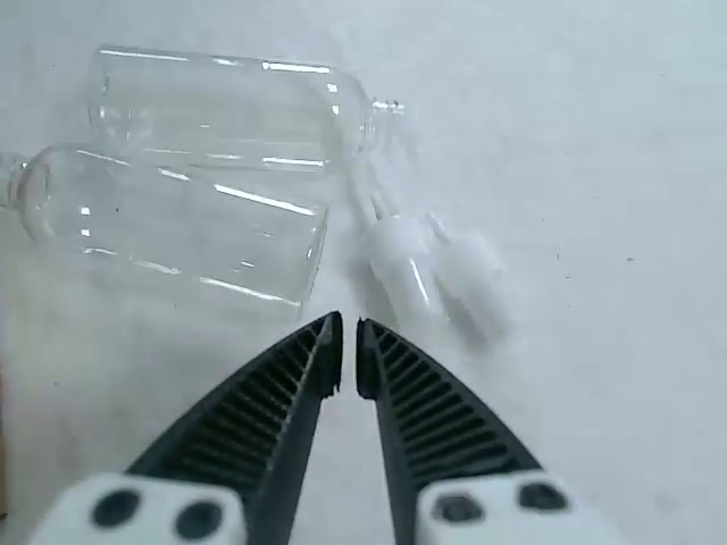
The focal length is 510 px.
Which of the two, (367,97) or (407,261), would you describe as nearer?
(407,261)

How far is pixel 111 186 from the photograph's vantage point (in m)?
0.20

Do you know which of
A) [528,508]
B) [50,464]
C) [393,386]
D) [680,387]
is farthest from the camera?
[680,387]

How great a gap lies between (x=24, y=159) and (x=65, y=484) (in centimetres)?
12.2

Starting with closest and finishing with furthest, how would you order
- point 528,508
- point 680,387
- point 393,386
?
point 528,508
point 393,386
point 680,387

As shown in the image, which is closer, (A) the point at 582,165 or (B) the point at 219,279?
(B) the point at 219,279

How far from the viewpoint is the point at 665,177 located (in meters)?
0.24

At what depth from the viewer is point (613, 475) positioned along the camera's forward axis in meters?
0.18

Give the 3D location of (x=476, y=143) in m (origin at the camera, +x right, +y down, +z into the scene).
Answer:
(0.054, -0.056, 0.235)

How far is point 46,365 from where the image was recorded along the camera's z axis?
0.17 m

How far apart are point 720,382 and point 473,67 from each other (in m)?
0.17

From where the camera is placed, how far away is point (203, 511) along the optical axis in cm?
7.2

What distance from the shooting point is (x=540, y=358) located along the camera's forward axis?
0.20m

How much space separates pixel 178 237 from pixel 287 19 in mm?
126

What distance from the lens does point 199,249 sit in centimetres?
19.5

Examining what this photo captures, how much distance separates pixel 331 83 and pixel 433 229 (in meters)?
0.09

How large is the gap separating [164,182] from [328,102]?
0.08 m

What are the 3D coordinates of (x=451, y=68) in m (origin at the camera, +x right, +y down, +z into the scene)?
(0.046, -0.096, 0.253)

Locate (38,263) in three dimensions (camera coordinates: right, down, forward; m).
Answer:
(-0.113, -0.001, 0.183)

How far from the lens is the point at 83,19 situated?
0.759 ft

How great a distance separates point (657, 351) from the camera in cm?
20.6

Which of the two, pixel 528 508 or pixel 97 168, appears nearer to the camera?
pixel 528 508

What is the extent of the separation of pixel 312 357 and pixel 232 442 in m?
0.03
